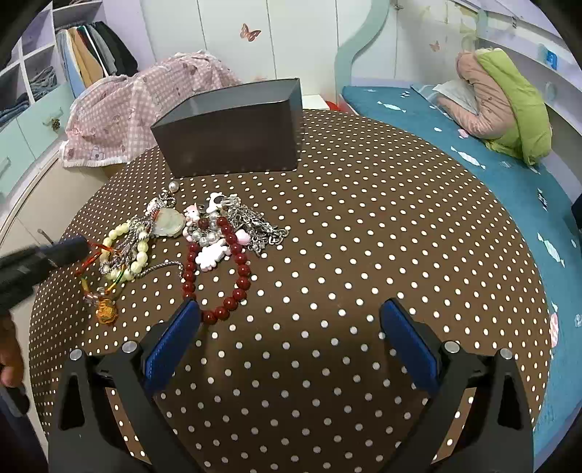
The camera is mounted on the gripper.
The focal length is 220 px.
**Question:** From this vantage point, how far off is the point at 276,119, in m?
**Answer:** 0.163 metres

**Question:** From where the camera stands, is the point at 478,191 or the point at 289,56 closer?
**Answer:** the point at 478,191

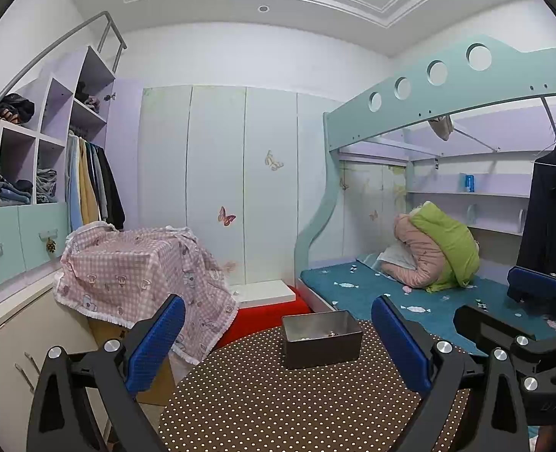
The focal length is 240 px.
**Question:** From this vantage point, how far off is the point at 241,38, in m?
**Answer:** 1.444 metres

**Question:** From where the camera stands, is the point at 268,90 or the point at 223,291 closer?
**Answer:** the point at 223,291

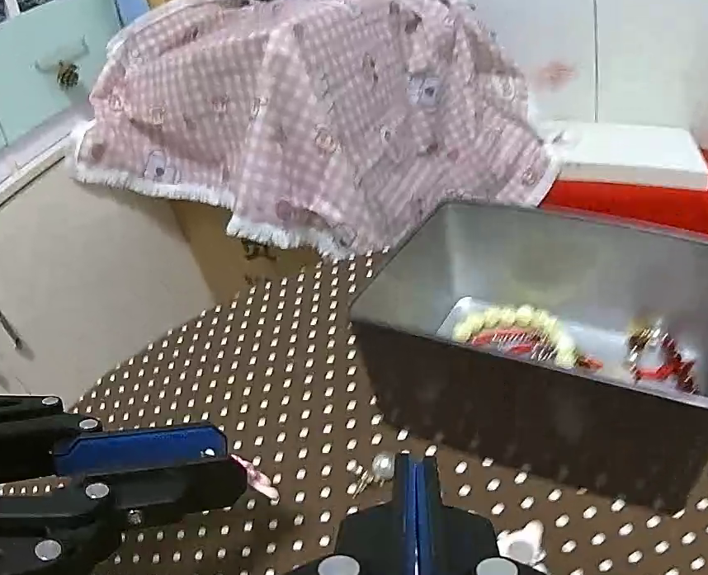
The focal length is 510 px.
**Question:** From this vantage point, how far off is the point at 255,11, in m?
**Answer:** 1.064 metres

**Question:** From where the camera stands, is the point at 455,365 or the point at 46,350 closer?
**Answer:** the point at 455,365

